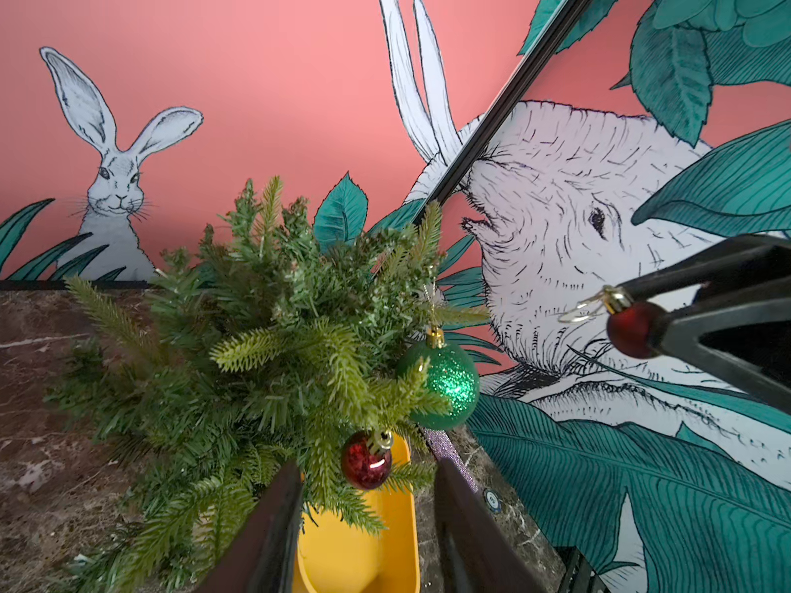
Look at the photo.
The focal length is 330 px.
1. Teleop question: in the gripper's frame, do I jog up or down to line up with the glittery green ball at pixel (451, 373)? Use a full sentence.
To aim directly at the glittery green ball at pixel (451, 373), the end effector must shift, in its own frame, down.
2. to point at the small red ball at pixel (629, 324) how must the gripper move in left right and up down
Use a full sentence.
In the wrist camera view, aligning the jaws with the small red ball at pixel (629, 324) takes a move of 5.0 in right and 0.0 in up.
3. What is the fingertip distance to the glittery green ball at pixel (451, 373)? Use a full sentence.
The glittery green ball at pixel (451, 373) is located 5.0 in from the end effector's fingertips.
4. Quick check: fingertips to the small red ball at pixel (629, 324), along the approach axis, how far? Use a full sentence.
Counting only the direction the gripper points, the small red ball at pixel (629, 324) is ahead of the jaw tips by 2.9 in.
